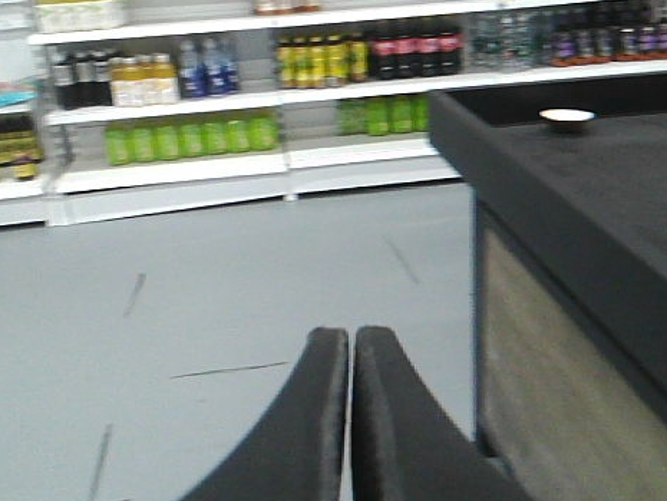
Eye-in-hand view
Query: whether the surface at (479, 359) is farther from the viewer than the surface at (168, 142)
Write 1 for yes and 0 for no.
Result: 0
Query: how far away is the surface at (574, 454) from the camera in this shot
In feet, please. Round it. Write numbers in words.
Result: Three feet
Query: Depth to the surface at (373, 315), please. In feet, please. Round it. Write numbers in words.
Result: Seven feet
